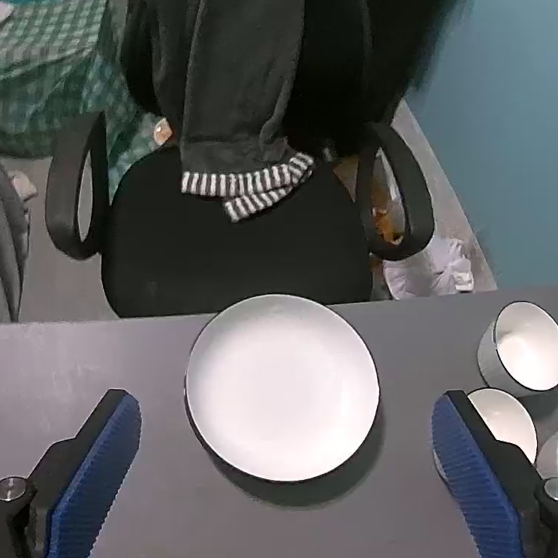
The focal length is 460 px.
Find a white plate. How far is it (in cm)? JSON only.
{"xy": [283, 386], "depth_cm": 43.1}
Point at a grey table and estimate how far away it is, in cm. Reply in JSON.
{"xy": [149, 554], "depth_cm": 33.1}
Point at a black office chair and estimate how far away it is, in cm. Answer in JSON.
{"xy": [242, 232], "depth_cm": 80.0}
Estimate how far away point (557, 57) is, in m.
0.661
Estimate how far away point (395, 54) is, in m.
1.065
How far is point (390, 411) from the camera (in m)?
0.448
